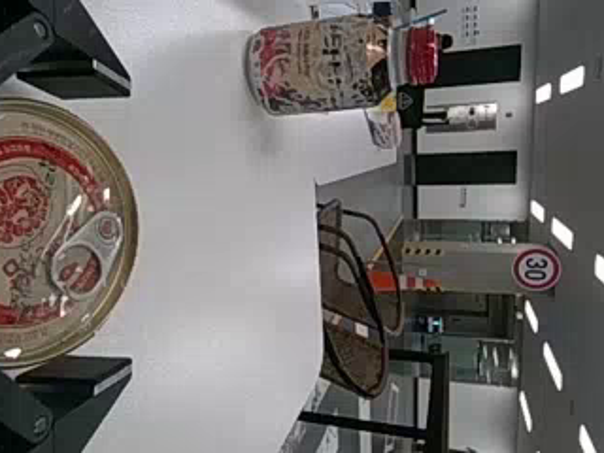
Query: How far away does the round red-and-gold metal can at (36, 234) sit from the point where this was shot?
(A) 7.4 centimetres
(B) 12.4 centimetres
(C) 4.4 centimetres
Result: B
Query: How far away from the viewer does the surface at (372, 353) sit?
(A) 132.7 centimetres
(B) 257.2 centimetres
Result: A
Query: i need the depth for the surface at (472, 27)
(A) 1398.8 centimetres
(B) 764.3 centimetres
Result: B
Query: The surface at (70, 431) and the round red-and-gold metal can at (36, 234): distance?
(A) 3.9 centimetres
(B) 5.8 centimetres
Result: B
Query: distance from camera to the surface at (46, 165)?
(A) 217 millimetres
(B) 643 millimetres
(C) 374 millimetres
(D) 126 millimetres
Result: D
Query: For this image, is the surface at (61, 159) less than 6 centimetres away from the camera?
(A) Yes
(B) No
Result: B
